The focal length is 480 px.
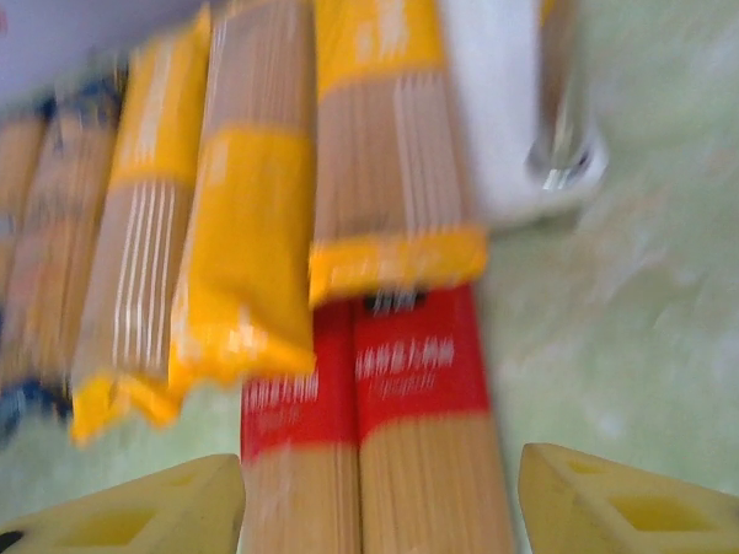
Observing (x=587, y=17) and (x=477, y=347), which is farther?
(x=587, y=17)

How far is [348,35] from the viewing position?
294 mm

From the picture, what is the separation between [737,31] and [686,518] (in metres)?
0.362

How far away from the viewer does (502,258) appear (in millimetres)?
304

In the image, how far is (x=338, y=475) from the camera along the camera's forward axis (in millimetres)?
255

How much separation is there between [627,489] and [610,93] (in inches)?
12.60

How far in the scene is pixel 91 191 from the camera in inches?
12.83

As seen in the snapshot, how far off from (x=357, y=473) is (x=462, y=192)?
0.161 metres

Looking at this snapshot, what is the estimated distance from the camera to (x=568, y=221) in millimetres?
298

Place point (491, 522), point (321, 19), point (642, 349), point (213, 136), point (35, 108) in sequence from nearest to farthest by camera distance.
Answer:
point (491, 522), point (642, 349), point (213, 136), point (321, 19), point (35, 108)

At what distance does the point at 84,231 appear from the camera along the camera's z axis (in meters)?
0.313

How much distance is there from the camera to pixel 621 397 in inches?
9.92

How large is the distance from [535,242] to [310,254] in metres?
0.142

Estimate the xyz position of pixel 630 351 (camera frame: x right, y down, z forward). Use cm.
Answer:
(14.2, 4.1, 25.9)

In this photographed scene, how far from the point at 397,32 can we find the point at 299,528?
284 mm

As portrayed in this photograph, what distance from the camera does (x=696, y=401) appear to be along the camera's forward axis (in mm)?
240

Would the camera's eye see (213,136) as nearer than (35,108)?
Yes

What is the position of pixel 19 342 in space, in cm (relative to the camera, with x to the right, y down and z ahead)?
(-20.9, 3.9, 28.2)

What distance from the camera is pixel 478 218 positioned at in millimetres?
238

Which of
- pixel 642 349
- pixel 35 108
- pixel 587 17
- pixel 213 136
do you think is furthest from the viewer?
pixel 35 108

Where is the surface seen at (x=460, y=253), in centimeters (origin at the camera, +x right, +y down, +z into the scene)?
(4.3, -1.1, 22.6)

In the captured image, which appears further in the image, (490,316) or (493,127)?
(490,316)

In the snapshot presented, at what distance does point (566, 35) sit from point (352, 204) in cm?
11.9
